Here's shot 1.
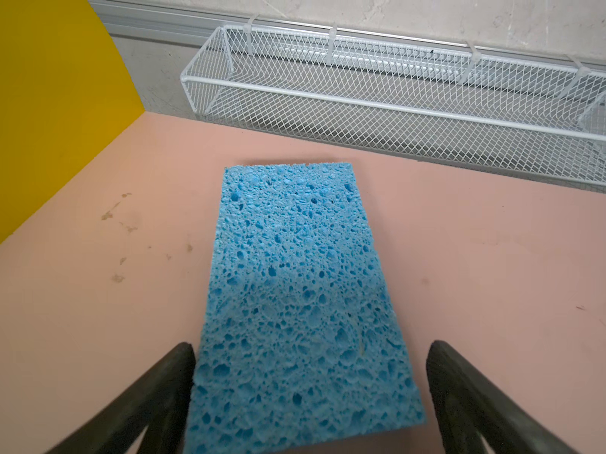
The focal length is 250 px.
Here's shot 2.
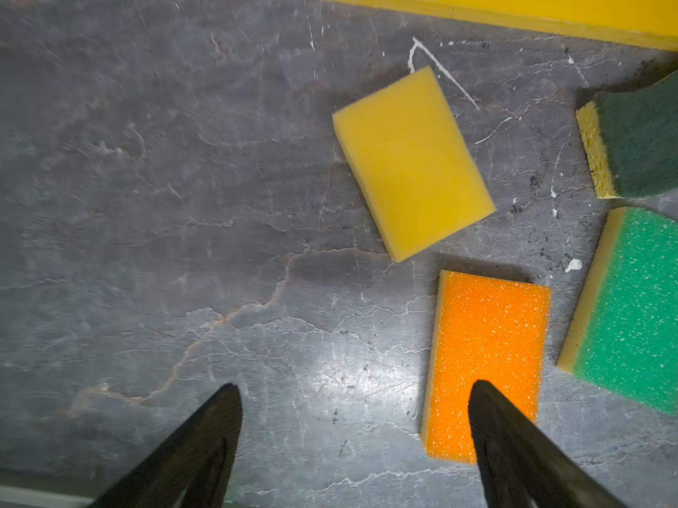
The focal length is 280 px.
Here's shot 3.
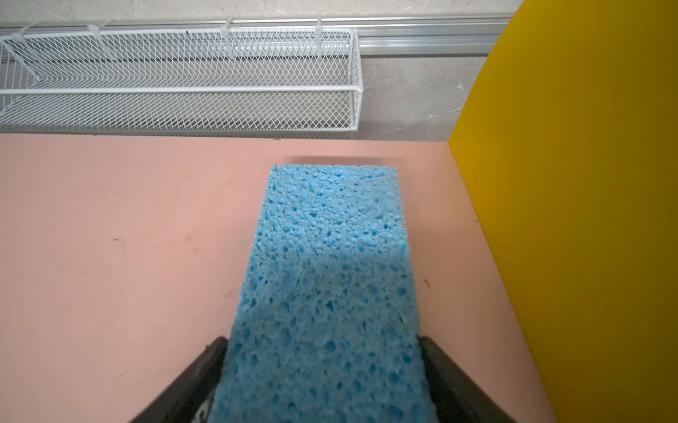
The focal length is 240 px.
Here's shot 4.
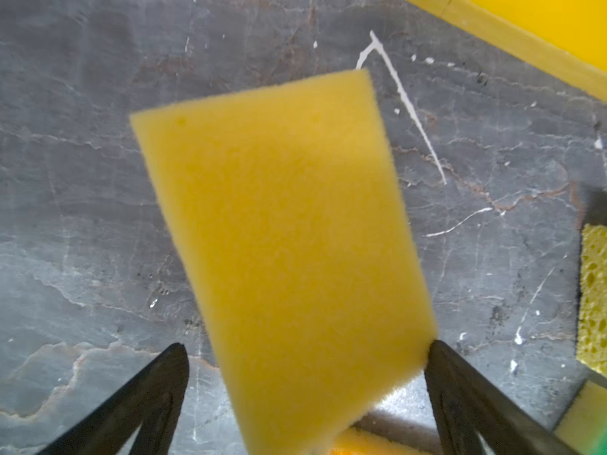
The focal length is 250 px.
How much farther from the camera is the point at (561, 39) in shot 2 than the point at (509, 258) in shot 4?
7.6 cm.
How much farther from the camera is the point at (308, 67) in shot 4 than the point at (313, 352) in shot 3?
2.4 cm.
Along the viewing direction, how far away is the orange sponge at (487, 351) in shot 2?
18.2 cm.
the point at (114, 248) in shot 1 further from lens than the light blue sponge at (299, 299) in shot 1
Yes.
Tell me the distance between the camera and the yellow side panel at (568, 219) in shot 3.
8.4 cm.
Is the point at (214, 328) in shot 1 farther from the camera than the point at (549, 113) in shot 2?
No.
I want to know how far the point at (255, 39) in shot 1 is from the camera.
28.0 cm.
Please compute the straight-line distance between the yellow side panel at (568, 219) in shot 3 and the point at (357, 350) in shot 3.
8.7 cm.
